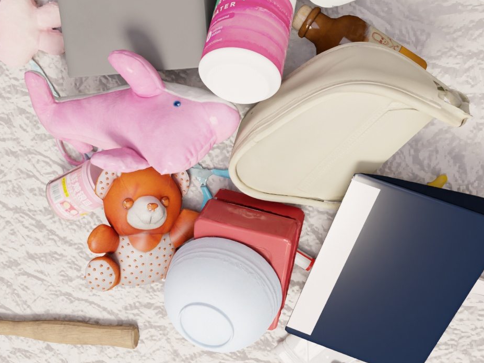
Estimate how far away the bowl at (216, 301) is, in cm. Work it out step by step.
Edges: (163, 294), (283, 295)
Physical size parallel to the image plane ~ 14.3 cm
Apparent size = sqrt((283 - 163)**2 + (295 - 294)**2) = 120 px
Focal length ~ 480 px
Distance = focal length * physical size / apparent size = 480 * 14.3 / 120 = 57.2 cm
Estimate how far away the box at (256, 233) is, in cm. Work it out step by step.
Edges: (194, 229), (295, 256)
Physical size parallel to the image plane ~ 13.7 cm
Apparent size = sqrt((295 - 194)**2 + (256 - 229)**2) = 105 px
Distance = focal length * physical size / apparent size = 480 * 13.7 / 105 = 62.6 cm
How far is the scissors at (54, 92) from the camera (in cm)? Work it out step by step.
Edges: (28, 62), (89, 158)
Physical size parallel to the image plane ~ 16.3 cm
Apparent size = sqrt((89 - 28)**2 + (158 - 62)**2) = 114 px
Distance = focal length * physical size / apparent size = 480 * 16.3 / 114 = 68.6 cm
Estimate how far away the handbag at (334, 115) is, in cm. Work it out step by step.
Edges: (238, 189), (422, 67)
Physical size parallel to the image plane ~ 25.4 cm
Apparent size = sqrt((422 - 238)**2 + (189 - 67)**2) = 221 px
Distance = focal length * physical size / apparent size = 480 * 25.4 / 221 = 55.2 cm
